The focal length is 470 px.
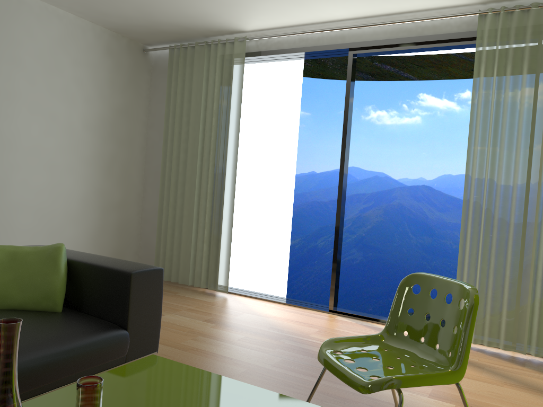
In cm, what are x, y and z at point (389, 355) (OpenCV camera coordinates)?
(51, 66, 202)

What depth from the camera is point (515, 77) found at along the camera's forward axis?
350 cm

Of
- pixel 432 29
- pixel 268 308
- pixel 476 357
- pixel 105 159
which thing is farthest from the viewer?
pixel 105 159

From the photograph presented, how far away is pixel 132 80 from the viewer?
17.2 feet

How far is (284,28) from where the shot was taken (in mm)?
4464

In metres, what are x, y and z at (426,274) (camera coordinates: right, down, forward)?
(0.70, 0.32, 2.12)

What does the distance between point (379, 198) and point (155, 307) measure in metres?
8.31

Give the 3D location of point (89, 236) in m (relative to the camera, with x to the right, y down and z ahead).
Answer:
(-1.89, 0.34, 4.87)

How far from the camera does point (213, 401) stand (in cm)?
159

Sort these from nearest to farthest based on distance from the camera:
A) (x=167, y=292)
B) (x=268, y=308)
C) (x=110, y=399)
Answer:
(x=110, y=399) → (x=268, y=308) → (x=167, y=292)

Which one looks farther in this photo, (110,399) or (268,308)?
(268,308)

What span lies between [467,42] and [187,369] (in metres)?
3.38

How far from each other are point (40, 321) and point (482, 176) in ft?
10.3

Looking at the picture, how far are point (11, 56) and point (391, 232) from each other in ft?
26.4

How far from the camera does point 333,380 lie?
275 centimetres

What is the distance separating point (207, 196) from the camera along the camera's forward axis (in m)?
4.85

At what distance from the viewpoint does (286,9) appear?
401cm

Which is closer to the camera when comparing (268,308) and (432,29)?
(432,29)

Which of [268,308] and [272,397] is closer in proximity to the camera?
[272,397]

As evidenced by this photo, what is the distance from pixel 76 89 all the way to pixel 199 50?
4.27 feet

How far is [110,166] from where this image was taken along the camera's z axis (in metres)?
5.05

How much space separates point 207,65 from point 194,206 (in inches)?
58.4

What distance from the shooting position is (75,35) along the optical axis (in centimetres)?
455
